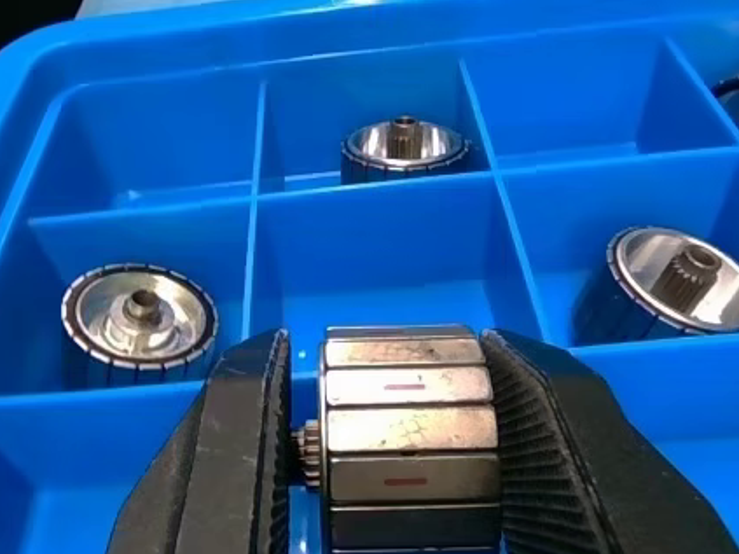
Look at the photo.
Which is further into the scene, the roller at pixel (406, 455) or point (158, 401)?
A: point (158, 401)
B: the roller at pixel (406, 455)
Answer: A
Point (158, 401) to the roller at pixel (406, 455), how far?
A: 1 cm
B: 2 cm
C: 5 cm
Answer: C
Estimate the real-world distance between point (96, 256) and point (456, 16).
A: 10 cm
B: 18 cm
Answer: A
the depth at point (292, 310)?
A: 8 cm
B: 33 cm
C: 16 cm
D: 4 cm
Answer: C
For this image, determine the depth of point (170, 44).
A: 16 cm
B: 6 cm
C: 10 cm
Answer: A
